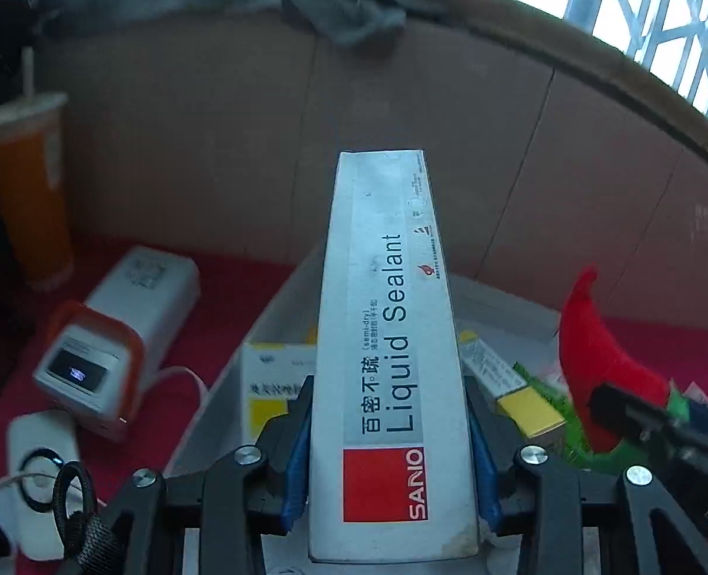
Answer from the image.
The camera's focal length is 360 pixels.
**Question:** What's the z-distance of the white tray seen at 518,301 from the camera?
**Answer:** roughly 305 millimeters

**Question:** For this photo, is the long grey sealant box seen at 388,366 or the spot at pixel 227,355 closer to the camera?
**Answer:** the long grey sealant box seen at 388,366

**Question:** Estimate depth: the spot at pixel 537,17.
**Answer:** roughly 231 millimeters

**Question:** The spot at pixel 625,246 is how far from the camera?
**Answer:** roughly 333 millimeters

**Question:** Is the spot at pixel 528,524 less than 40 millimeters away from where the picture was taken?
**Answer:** no

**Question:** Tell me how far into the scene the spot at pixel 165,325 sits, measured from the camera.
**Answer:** roughly 228 millimeters

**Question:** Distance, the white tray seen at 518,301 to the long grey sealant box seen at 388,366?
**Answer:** roughly 249 millimeters

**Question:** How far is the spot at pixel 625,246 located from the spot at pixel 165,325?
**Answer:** roughly 464 millimeters

